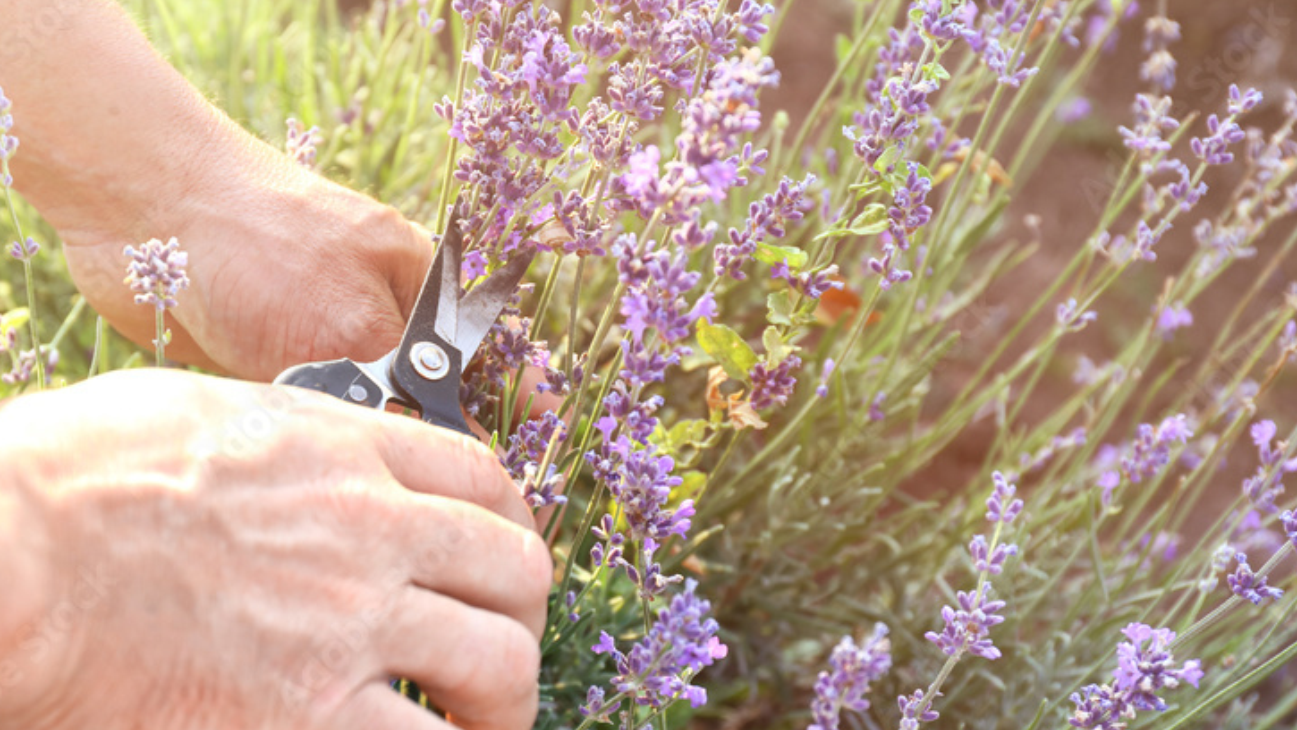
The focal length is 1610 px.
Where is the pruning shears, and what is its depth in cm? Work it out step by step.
Pixel: (426, 342)
Opposite edges: (351, 403), (532, 247)
Size in the image = √((532 − 351)² + (403 − 247)²) = 239 px
Physical size ≈ 5.8 cm
Distance = focal length × physical size ÷ size in the image = 1610 × 5.8 ÷ 239 = 39.1 cm
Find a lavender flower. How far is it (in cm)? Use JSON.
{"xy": [659, 666], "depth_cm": 35.1}
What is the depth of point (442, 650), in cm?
33.8
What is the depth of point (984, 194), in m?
0.51
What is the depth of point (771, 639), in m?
0.51
